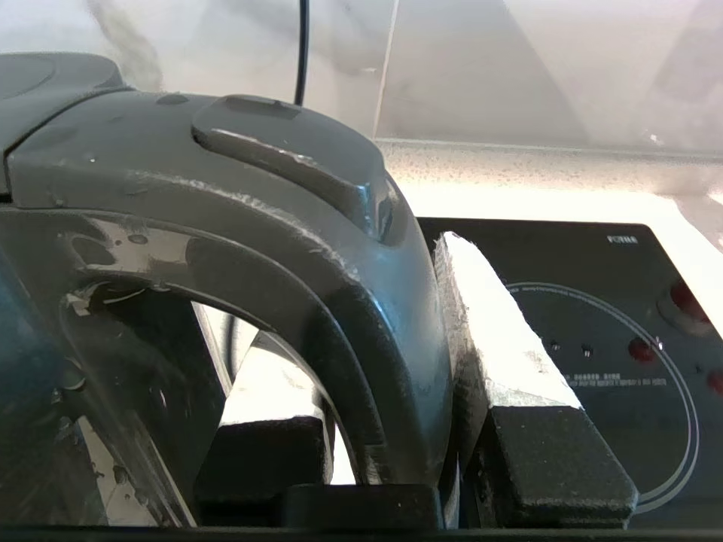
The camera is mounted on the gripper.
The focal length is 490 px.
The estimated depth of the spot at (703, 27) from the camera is 44.9 centimetres.
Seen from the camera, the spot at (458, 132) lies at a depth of 51.0 centimetres.
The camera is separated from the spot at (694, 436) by 36.9 centimetres.
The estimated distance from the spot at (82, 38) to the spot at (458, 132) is 35.5 centimetres.
